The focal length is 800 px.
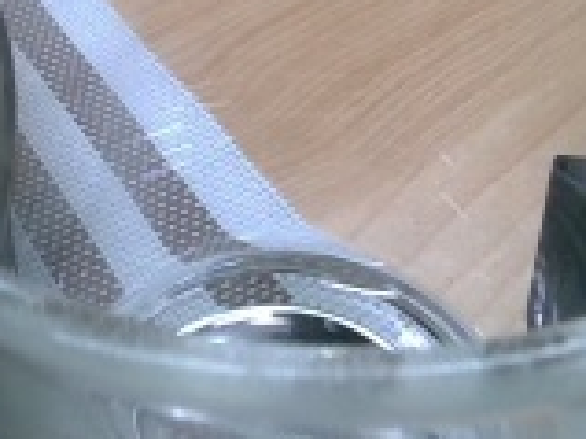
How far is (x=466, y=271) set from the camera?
0.419ft

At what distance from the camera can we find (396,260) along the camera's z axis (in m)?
0.136

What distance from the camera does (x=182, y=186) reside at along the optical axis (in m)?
0.142

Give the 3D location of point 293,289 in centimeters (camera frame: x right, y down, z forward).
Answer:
(0.0, 1.1, 12.8)

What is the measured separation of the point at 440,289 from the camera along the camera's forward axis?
5.06 inches

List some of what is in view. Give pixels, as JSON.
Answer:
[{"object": "clear glass", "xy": [340, 267]}]

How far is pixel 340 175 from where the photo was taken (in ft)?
0.490

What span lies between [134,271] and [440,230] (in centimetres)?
5.0

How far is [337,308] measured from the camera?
124 millimetres

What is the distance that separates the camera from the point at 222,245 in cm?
13.6

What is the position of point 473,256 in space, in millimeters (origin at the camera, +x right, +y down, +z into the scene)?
(27, 5, 129)

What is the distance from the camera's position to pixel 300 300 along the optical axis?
0.125 meters
